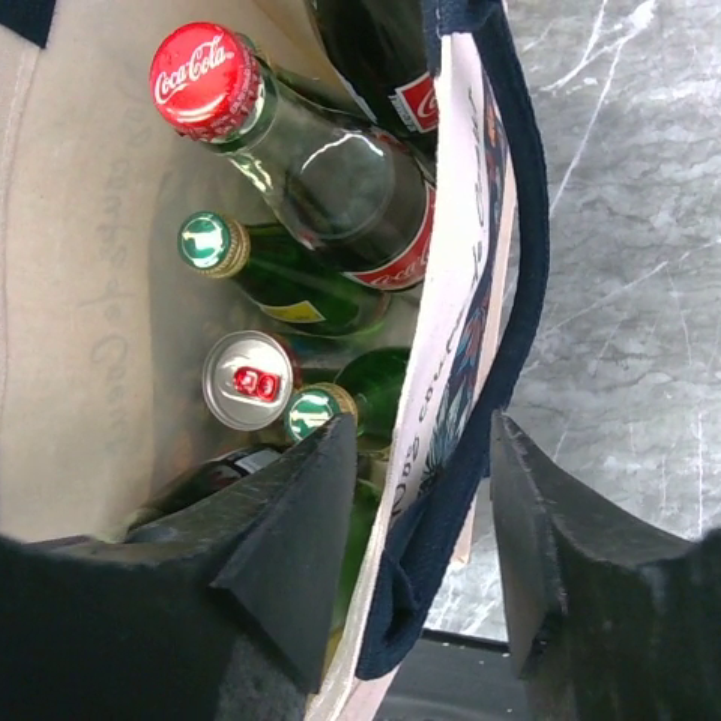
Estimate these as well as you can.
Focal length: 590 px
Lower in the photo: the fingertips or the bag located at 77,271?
The fingertips are lower in the photo.
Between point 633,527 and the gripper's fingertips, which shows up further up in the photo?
In the photo, the gripper's fingertips appear further up.
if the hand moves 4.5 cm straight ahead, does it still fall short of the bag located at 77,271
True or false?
True.
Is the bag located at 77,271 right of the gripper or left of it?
I'd say left.
